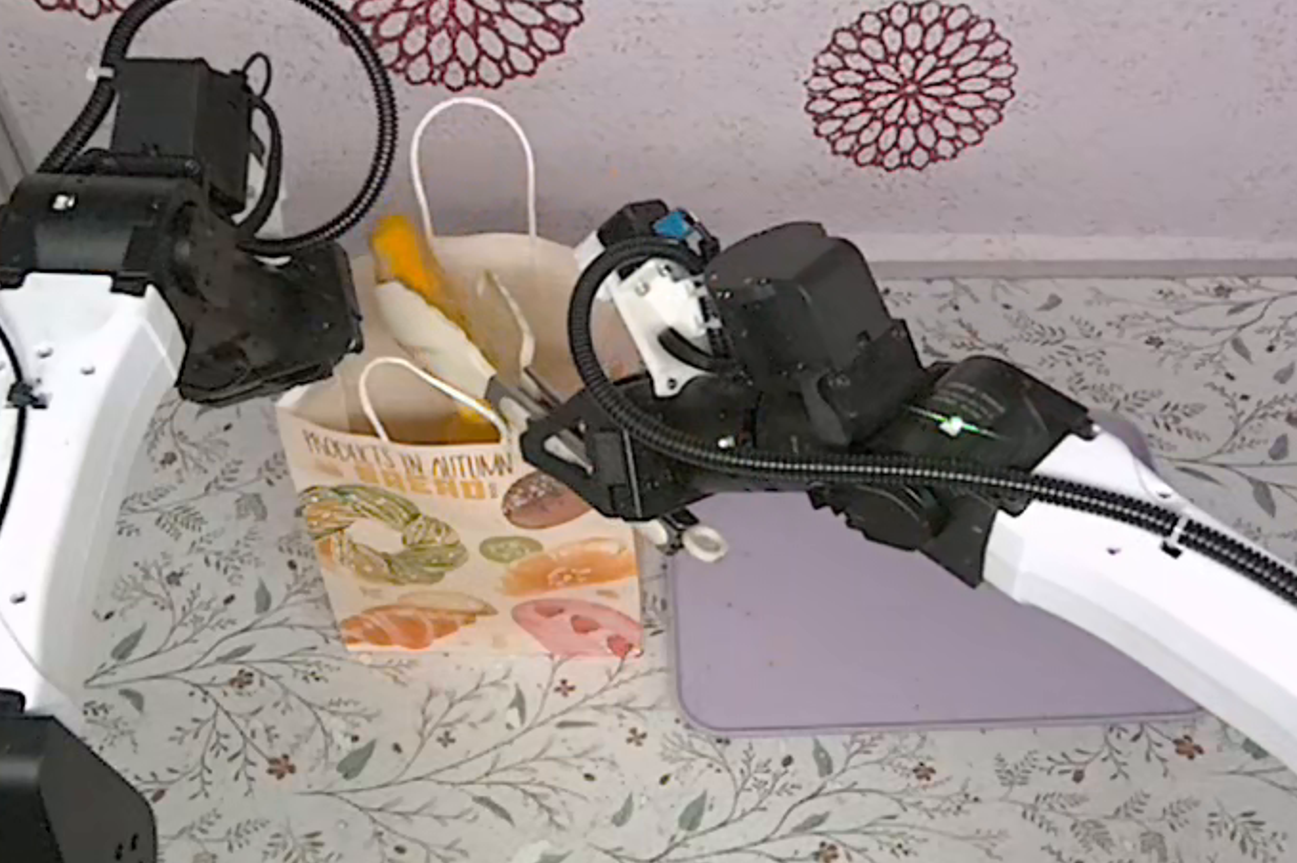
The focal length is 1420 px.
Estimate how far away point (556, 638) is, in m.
0.994
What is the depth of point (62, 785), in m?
0.462
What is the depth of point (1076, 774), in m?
0.946
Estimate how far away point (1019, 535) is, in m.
0.536
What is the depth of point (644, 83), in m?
1.137
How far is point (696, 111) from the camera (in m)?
1.161
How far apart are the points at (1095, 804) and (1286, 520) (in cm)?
30.0
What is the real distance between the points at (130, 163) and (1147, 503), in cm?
45.6
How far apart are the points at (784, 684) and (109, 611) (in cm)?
48.8
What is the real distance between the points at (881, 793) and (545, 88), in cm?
60.0
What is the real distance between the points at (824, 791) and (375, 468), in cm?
37.2
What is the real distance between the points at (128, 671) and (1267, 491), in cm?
85.5
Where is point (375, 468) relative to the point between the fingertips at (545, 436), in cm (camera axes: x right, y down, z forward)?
-10.1, 2.0, 5.2
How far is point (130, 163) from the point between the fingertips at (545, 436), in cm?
24.7
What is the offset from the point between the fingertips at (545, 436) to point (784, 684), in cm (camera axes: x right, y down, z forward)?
14.5, 17.6, 22.5
